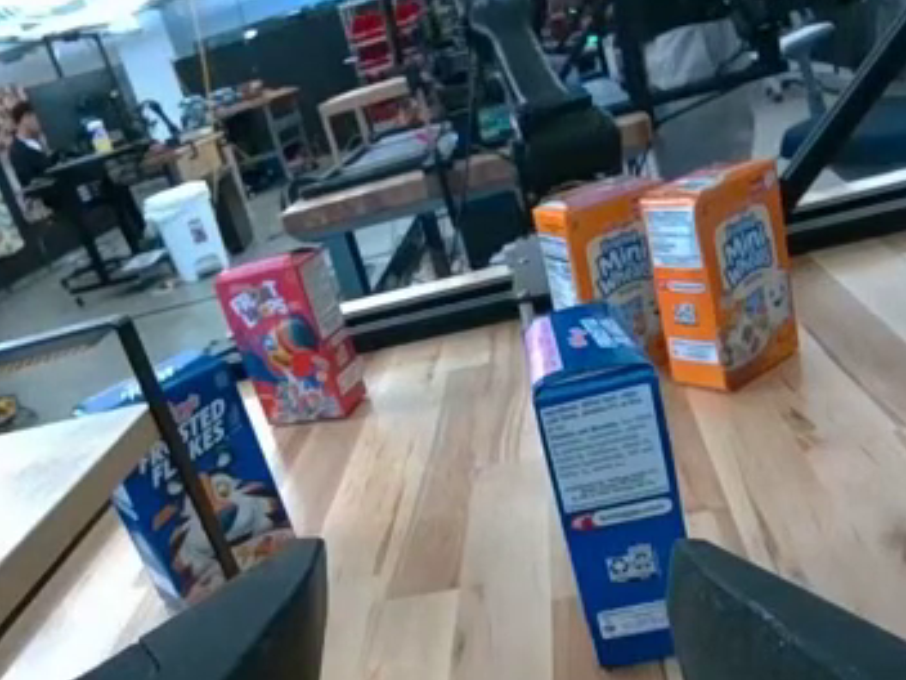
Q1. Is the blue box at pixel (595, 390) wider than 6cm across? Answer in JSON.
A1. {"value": false}

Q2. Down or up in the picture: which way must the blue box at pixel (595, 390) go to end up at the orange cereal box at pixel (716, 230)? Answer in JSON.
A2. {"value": "up"}

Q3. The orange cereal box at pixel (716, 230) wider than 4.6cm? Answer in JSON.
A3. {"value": true}

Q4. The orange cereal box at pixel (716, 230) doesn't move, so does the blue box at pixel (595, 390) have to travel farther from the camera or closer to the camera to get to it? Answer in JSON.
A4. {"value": "farther"}

